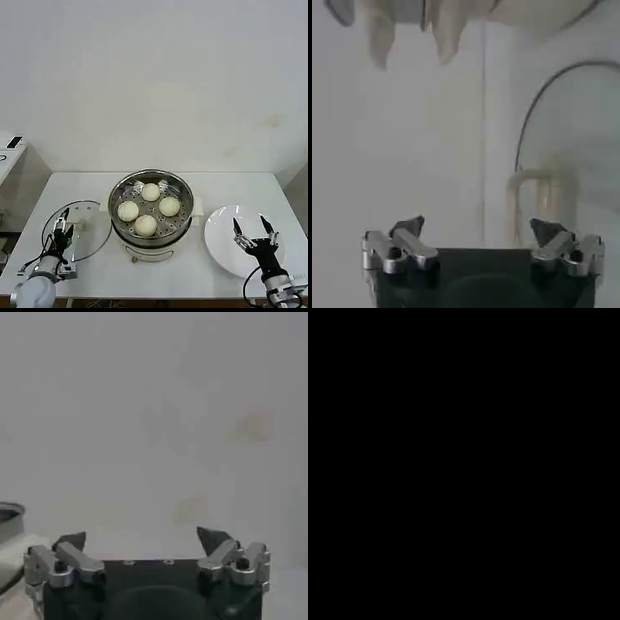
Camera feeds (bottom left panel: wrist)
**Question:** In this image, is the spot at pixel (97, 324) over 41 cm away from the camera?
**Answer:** Yep

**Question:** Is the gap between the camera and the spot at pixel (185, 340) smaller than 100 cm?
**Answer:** Yep

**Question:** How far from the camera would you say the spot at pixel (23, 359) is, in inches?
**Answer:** The camera is 25 in from the spot at pixel (23, 359).

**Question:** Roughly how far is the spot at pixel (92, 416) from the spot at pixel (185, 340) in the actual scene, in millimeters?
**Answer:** It comes to 267 mm.

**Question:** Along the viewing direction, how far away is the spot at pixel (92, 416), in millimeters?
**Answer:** Close to 632 mm.

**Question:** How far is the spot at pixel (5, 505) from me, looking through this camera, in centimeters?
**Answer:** Around 42 cm.

